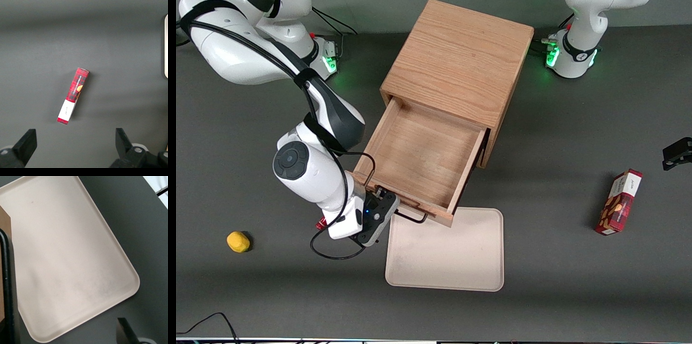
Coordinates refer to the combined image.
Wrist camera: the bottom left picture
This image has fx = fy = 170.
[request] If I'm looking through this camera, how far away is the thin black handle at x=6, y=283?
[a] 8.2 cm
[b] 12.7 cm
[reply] [b] 12.7 cm
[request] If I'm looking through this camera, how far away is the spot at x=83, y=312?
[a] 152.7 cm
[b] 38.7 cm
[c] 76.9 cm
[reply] [b] 38.7 cm
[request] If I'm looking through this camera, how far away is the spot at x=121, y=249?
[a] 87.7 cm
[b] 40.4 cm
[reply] [b] 40.4 cm
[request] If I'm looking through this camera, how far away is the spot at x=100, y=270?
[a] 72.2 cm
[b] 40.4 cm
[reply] [b] 40.4 cm
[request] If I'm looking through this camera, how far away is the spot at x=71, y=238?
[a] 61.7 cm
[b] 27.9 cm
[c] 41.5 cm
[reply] [c] 41.5 cm
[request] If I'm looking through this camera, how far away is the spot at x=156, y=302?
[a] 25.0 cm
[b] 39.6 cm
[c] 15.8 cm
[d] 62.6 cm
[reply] [b] 39.6 cm
